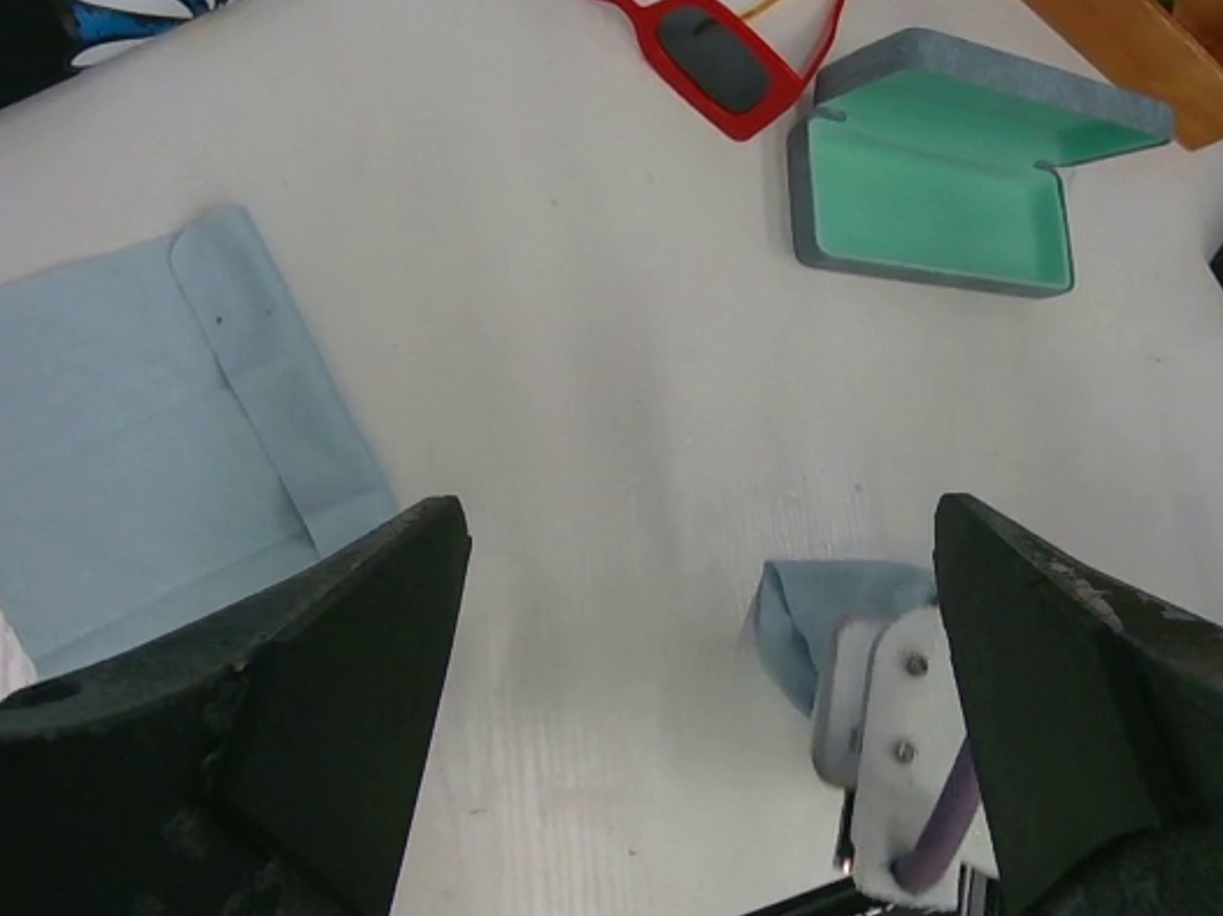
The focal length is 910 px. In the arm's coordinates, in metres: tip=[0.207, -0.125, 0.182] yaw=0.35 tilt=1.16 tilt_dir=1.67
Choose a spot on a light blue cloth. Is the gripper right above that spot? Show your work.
Light blue cloth: at (800, 603)
Going straight down, the gripper lands at: (442, 556)
Error right in the picture ~ 0.142 m
Error up in the picture ~ -0.017 m
Picture right, in the arm's axes = (cos(yaw), sin(yaw)) = (cos(0.35), sin(0.35)) = (0.939, 0.343)
Picture up, in the arm's axes = (-sin(yaw), cos(yaw)) = (-0.343, 0.939)
Move = error right * picture right + error up * picture up = 0.142 * (0.939, 0.343) + (-0.017) * (-0.343, 0.939) = (0.139, 0.033) m
New position = tip + move = (0.207, -0.125) + (0.139, 0.033) = (0.346, -0.092) m
Length of the move = sqrt(0.139**2 + 0.033**2) = 0.143 m
Lined up (within 0.02 m)? 0.143 >= 0.02, so no
